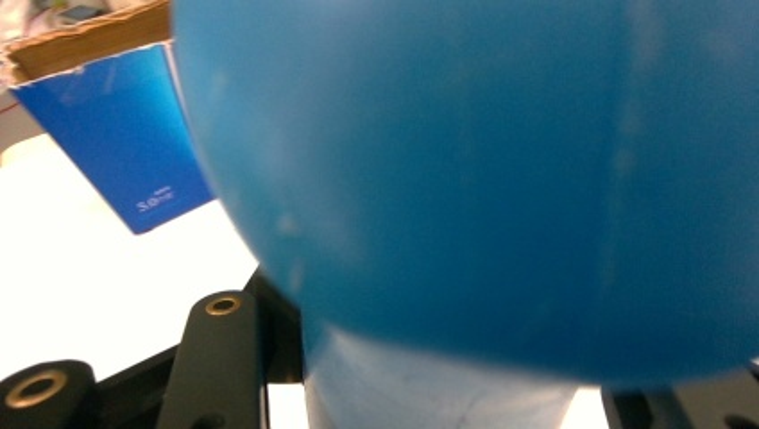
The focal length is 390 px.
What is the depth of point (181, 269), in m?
0.358
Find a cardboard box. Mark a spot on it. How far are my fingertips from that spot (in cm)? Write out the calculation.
Where the fingertips would meet: at (409, 236), depth ≈ 11.2 cm
Cardboard box: at (90, 75), depth ≈ 28.2 cm
Forward = object depth − fingertip depth = 28.2 − 11.2 = 17.0 cm
Right of the fingertips ≈ -22.0 cm
Down from the fingertips ≈ -10.8 cm
Distance = √(forward² + right² + down²) = √(17.0² + (-22.0)² + (-10.8)²) = 29.8 cm
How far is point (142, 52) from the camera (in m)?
0.291
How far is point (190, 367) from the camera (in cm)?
6.1
